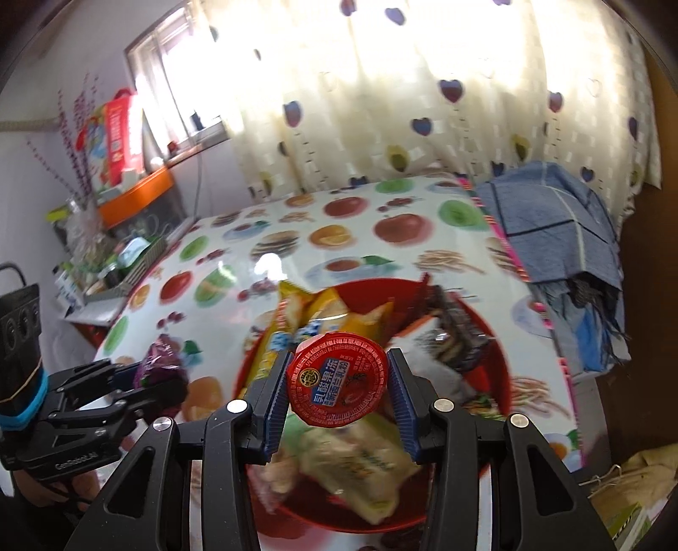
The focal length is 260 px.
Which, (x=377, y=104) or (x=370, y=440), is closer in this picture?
(x=370, y=440)

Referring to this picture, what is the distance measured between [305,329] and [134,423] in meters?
0.155

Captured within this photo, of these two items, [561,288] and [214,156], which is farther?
[214,156]

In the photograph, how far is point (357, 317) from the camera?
0.209 meters

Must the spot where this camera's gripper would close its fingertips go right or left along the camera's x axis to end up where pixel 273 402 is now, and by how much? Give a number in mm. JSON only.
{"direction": "left", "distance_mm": 23}

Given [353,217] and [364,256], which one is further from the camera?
[353,217]

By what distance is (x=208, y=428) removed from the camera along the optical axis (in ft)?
0.209

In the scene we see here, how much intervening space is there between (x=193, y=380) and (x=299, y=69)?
604mm

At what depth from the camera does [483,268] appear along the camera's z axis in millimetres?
293

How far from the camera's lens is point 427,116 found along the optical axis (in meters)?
0.447

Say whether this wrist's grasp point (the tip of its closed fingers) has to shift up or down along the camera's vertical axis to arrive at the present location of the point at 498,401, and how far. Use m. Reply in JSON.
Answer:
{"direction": "down", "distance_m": 0.048}

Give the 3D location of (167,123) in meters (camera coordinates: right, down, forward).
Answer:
(-0.611, -0.587, 0.639)

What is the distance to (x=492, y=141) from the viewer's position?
47.3cm

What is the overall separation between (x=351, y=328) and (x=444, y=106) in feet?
1.713

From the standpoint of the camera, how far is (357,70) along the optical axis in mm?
454

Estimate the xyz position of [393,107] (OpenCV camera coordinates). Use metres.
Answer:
(0.121, -0.401, 0.470)

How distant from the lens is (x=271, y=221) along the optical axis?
54.4cm

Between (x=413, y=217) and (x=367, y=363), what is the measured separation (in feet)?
1.194

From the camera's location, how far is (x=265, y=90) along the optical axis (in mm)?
450

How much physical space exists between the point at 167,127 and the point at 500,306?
1.070m

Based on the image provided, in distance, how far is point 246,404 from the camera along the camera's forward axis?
0.076 m

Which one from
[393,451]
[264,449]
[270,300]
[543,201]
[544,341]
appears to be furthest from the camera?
[543,201]

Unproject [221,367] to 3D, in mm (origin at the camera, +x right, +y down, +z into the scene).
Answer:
(-141, 96, 282)

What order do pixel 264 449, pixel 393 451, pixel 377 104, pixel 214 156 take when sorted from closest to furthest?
pixel 264 449 → pixel 393 451 → pixel 377 104 → pixel 214 156

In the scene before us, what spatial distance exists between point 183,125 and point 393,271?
0.787 meters

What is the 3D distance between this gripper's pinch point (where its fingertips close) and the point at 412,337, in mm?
67

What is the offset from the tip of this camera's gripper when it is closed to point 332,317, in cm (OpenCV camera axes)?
(-0.6, -1.3, 8.5)
